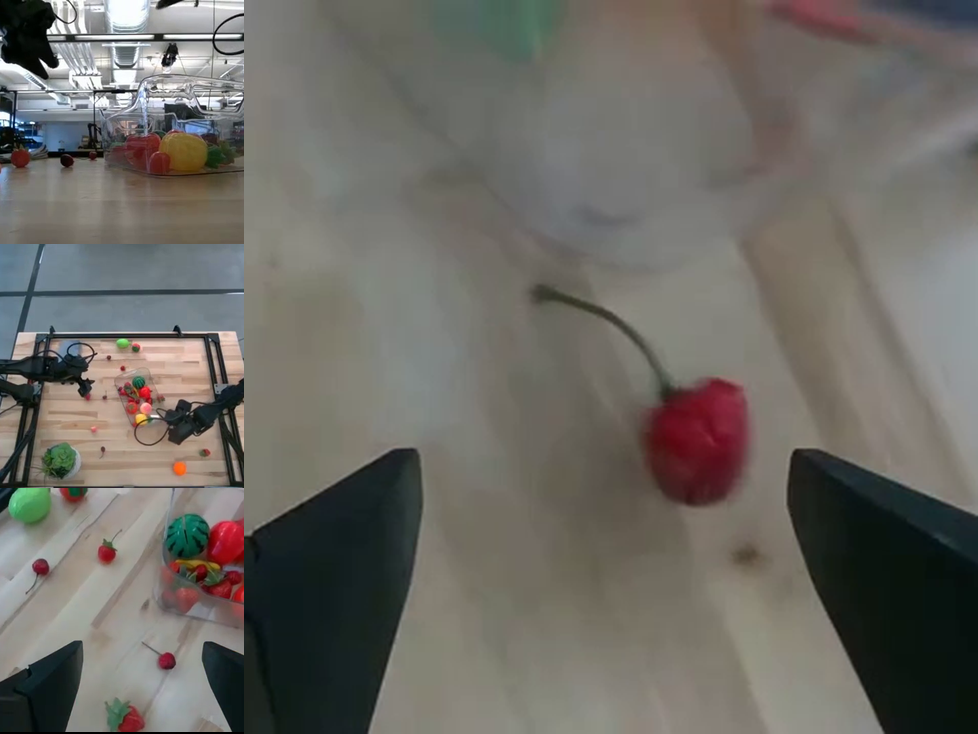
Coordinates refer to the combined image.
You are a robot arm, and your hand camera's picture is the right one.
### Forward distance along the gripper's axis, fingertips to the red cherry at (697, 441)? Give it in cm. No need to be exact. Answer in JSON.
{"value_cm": 1}

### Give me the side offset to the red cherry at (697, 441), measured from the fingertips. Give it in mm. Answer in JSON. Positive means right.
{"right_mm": 13}

